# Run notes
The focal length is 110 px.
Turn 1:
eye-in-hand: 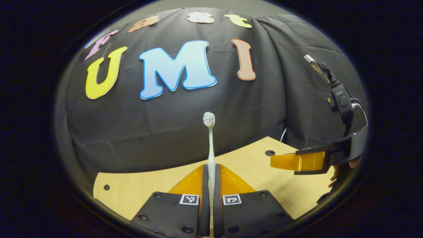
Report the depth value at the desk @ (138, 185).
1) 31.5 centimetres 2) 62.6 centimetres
1)
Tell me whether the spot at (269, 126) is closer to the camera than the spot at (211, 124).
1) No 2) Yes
1)
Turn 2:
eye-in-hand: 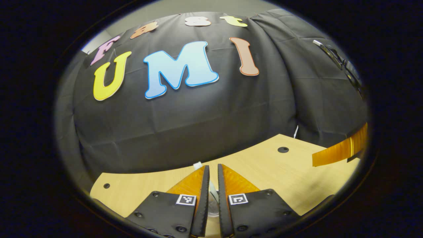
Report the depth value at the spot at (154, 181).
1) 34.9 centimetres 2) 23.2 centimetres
1)
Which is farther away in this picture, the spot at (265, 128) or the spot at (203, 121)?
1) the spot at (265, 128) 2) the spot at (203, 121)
1)
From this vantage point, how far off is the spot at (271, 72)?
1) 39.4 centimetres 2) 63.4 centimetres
2)
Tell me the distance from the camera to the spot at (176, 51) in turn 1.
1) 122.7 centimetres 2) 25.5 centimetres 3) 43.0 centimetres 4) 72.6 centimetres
3)
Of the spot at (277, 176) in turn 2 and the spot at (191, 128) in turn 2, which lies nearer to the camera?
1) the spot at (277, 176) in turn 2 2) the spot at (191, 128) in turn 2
1)
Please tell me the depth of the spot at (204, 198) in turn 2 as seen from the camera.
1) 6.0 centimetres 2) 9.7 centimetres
1)
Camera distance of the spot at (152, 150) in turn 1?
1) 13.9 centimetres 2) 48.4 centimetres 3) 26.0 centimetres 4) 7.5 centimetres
2)
